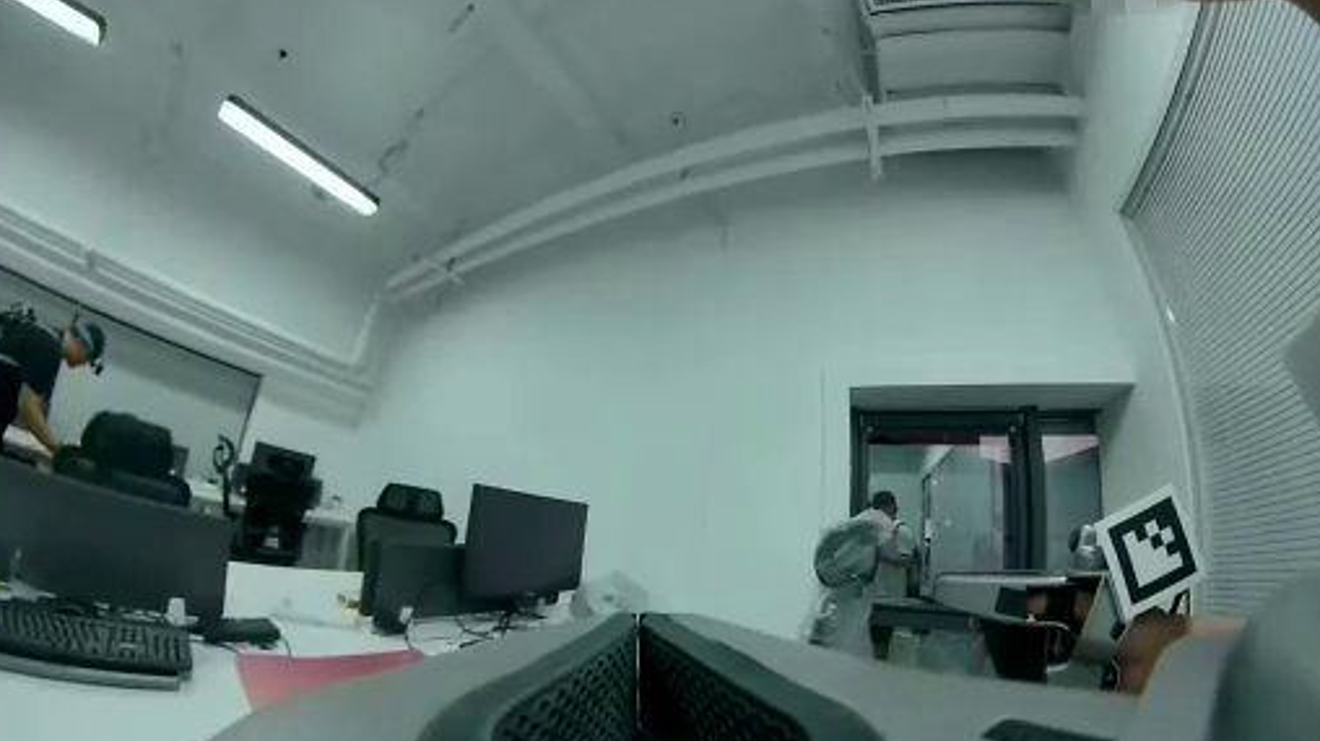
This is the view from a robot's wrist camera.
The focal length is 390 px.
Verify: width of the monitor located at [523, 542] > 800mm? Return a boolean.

False

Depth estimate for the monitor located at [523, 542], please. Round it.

About 51in.

